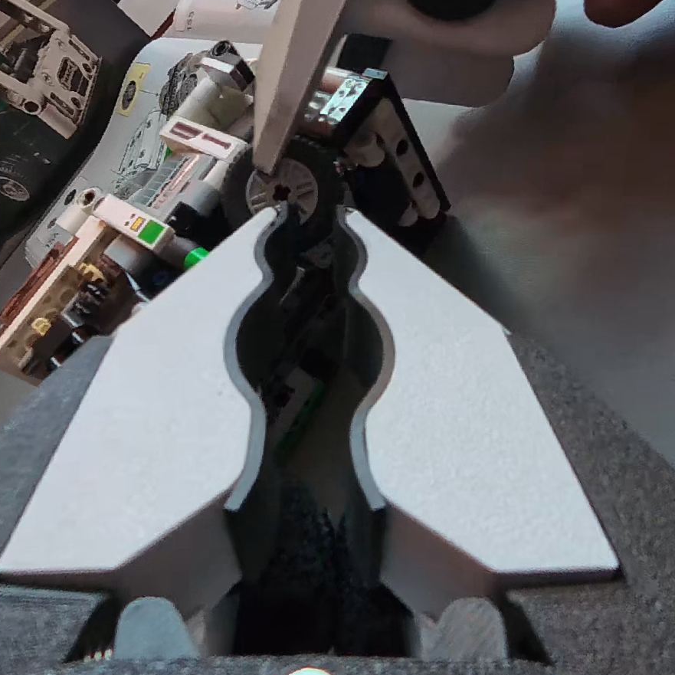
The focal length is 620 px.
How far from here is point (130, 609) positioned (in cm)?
6.2

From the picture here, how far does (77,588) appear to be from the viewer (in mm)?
65

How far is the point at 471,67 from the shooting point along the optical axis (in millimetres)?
207

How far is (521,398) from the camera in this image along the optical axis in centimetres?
8.7

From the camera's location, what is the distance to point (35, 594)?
0.064 metres

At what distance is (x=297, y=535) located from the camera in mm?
176
